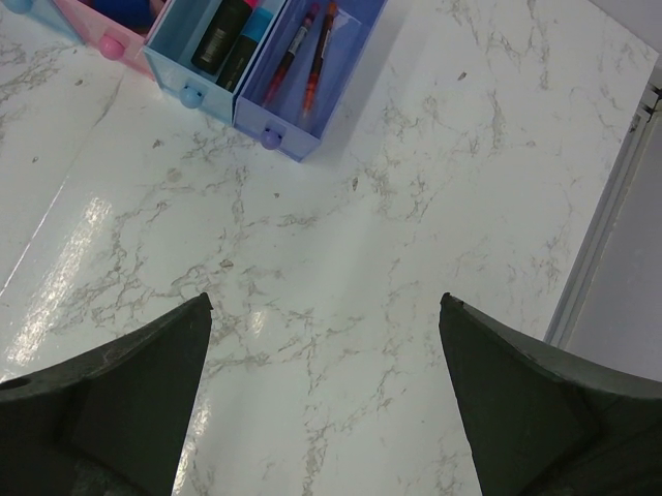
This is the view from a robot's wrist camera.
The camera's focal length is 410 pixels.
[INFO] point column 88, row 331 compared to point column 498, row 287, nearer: Point column 88, row 331.
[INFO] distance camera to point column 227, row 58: 38.0 cm.
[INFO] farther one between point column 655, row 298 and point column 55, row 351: Point column 655, row 298.
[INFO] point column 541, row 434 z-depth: 7.9 cm.
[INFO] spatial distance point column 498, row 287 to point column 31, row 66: 50.2 cm.
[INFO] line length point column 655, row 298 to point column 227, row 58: 51.5 cm.
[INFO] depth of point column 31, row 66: 35.1 cm.
